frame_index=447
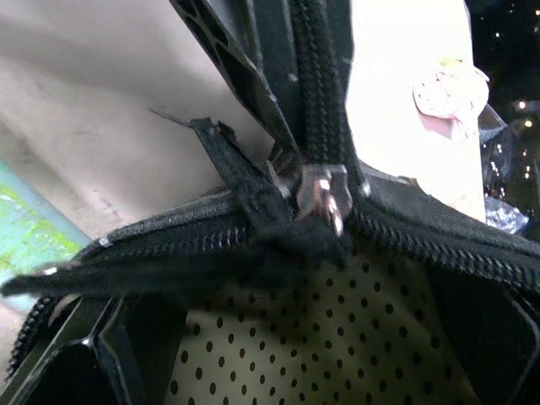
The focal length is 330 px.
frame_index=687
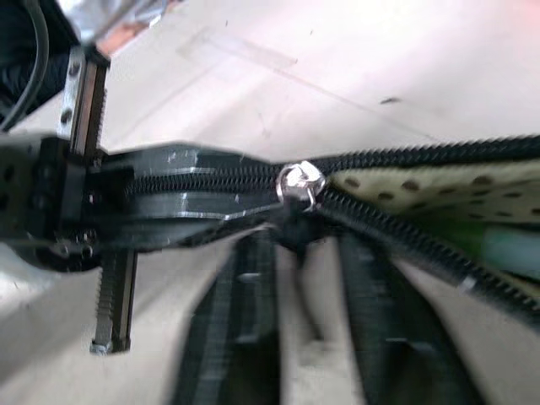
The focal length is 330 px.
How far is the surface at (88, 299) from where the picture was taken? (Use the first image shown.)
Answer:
about 6.2 centimetres
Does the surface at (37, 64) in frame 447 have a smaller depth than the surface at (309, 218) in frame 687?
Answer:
no
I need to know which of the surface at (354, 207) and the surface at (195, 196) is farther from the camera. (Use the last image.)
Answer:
the surface at (195, 196)
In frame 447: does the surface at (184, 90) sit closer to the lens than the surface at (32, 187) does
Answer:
no
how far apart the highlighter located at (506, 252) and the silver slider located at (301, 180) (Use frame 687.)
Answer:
about 5.1 centimetres
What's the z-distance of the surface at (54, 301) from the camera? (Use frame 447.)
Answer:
about 6.3 centimetres
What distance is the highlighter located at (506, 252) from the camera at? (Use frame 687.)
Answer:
about 7.7 centimetres
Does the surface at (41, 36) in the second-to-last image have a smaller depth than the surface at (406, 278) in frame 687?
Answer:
no
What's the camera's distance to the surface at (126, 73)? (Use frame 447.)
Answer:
about 13.5 centimetres
